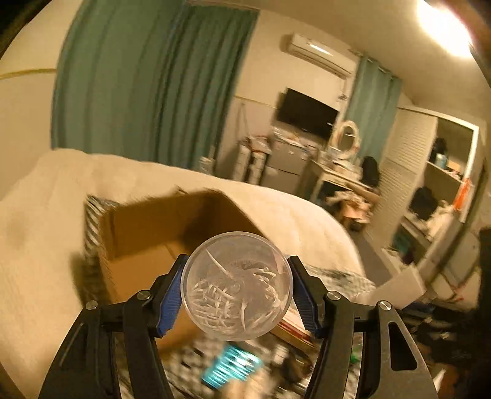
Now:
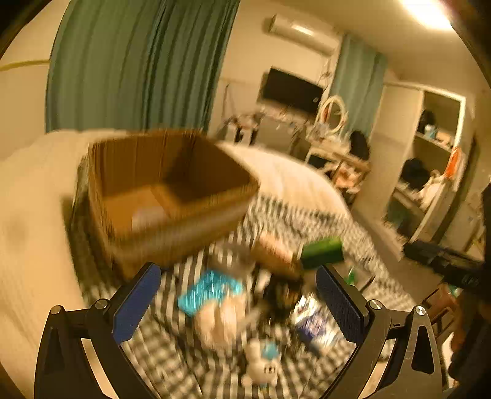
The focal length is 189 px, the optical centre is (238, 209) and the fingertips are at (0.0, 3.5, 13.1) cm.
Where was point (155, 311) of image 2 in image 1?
[181, 384]
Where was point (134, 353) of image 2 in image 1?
out of view
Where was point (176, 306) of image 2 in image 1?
[201, 381]
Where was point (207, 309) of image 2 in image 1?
[232, 391]
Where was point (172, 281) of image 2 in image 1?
[195, 355]
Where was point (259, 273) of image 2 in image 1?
[276, 347]
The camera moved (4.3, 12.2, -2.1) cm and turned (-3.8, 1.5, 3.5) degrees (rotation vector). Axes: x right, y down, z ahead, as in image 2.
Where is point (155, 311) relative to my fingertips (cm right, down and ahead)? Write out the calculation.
In image 1: (181, 384)
Lens distortion: too large to triangulate
Depth ≈ 22.7 cm
Right of the camera ≈ -12.1 cm
Down from the camera ≈ 14.7 cm
From the fingertips = (right, down, depth) - fingertips = (-12.1, 14.7, 22.7) - (0.0, 3.5, 13.1) = (-12.1, 11.2, 9.6) cm
Between the fingers? no
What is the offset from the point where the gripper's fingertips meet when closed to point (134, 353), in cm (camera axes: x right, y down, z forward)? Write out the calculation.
In image 1: out of view, so can't triangulate
Depth ≈ 15.7 cm
Right of the camera ≈ -13.0 cm
Down from the camera ≈ 17.8 cm
From the fingertips = (right, down, depth) - fingertips = (-13.0, 17.8, 15.7) - (0.0, 3.5, 13.1) = (-13.0, 14.3, 2.6) cm
Between the fingers? no
